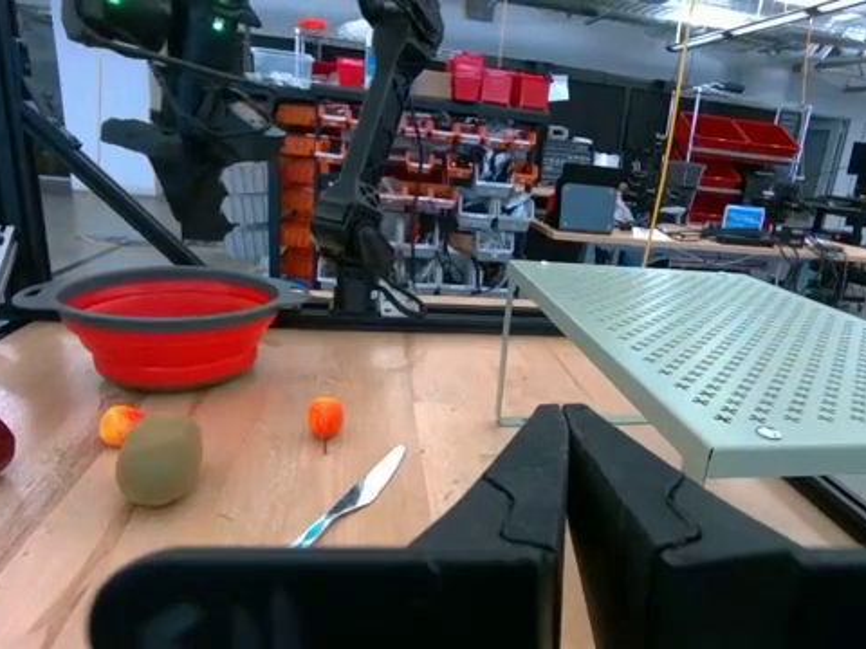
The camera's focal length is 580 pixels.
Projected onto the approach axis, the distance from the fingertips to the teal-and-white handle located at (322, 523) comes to 0.206 m.
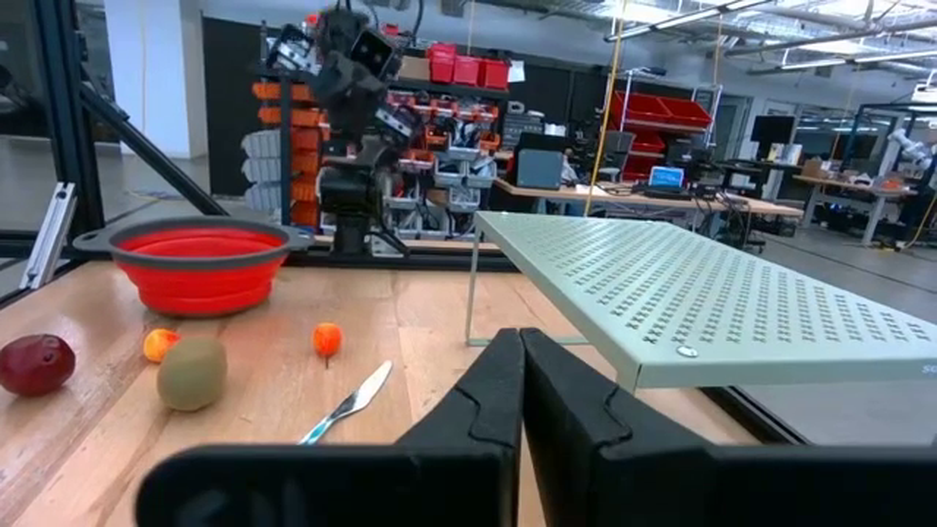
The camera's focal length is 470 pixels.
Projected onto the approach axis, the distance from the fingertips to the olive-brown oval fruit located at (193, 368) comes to 0.216 m.
